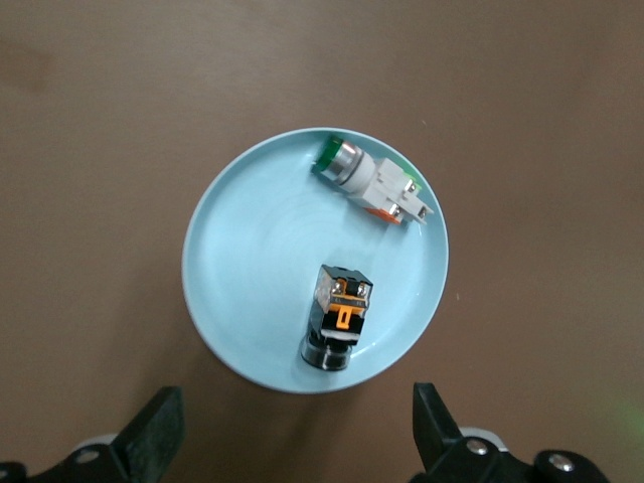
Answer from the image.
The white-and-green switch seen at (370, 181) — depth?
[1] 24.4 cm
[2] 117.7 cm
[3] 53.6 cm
1
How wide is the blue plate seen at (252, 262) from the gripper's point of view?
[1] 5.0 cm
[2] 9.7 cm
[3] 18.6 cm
3
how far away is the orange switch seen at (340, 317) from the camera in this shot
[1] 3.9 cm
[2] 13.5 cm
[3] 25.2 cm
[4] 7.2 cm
3
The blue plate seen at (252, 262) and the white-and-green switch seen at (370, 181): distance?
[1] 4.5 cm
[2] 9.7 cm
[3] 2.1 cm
2
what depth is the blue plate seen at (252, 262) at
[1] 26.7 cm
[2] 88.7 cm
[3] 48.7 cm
1
